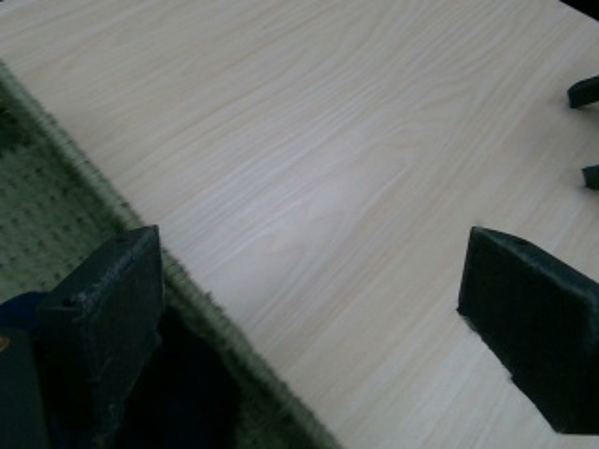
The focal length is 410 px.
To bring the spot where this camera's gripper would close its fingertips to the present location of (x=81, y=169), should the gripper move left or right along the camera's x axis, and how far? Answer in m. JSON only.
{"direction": "left", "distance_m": 0.088}

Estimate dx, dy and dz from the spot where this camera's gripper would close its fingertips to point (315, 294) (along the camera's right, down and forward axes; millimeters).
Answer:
(7, 38, 153)

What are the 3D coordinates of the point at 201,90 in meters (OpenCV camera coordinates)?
(-0.083, -0.113, 0.339)

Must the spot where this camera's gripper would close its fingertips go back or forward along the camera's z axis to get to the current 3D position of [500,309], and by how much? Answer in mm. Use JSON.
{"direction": "back", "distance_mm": 27}

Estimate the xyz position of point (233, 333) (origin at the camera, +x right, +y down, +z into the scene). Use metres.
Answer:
(-0.022, 0.035, 0.130)

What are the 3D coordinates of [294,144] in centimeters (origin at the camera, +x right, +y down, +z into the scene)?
(-0.4, -6.3, 32.4)

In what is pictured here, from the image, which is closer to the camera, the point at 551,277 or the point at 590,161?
the point at 551,277

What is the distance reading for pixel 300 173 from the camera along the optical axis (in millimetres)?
311

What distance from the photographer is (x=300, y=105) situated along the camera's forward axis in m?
0.35

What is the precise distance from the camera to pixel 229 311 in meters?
0.25

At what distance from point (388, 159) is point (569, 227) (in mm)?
149

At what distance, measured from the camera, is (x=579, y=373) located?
0.226 feet

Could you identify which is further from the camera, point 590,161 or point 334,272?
point 590,161

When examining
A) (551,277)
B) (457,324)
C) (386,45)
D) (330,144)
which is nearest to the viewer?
(551,277)

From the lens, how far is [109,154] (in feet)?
0.97

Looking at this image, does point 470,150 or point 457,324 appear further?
point 470,150

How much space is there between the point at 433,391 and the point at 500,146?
0.22 metres

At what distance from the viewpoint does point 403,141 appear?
0.34 metres

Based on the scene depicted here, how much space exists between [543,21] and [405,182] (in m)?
0.30

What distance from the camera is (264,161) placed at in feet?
1.02

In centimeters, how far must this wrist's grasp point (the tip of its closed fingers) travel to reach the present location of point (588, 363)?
6.5

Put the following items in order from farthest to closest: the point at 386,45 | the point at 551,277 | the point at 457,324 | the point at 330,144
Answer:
the point at 386,45 → the point at 330,144 → the point at 457,324 → the point at 551,277

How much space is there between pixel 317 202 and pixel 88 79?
8.56 inches

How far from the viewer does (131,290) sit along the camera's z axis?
0.256 feet

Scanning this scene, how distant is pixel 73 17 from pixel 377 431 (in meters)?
0.42

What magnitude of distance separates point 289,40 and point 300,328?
0.28m

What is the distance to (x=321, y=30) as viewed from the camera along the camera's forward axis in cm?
39.9
